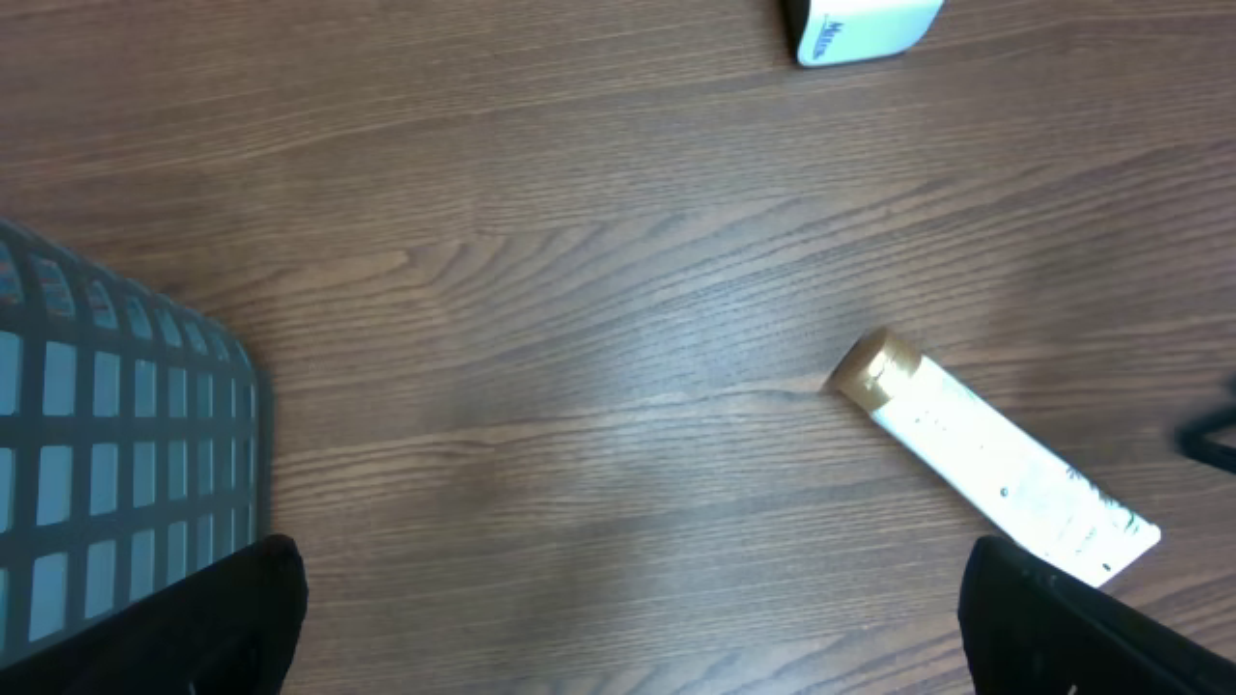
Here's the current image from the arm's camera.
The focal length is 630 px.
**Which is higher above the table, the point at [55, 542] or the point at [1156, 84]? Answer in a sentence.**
Of the point at [55, 542] and the point at [1156, 84], the point at [55, 542] is higher.

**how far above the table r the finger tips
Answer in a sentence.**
The fingertips are 11.9 inches off the table.

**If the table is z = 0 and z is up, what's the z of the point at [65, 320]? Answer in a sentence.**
The point at [65, 320] is 7.4 inches above the table.

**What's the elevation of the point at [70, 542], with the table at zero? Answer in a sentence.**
Measured up from the table, the point at [70, 542] is at 7.0 inches.

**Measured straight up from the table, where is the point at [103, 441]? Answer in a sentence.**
Relative to the table, the height of the point at [103, 441] is 6.5 inches.

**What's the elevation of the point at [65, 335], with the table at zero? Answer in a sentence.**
Measured up from the table, the point at [65, 335] is at 7.4 inches.

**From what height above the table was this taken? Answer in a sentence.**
The lens's height over the table is 15.8 inches.

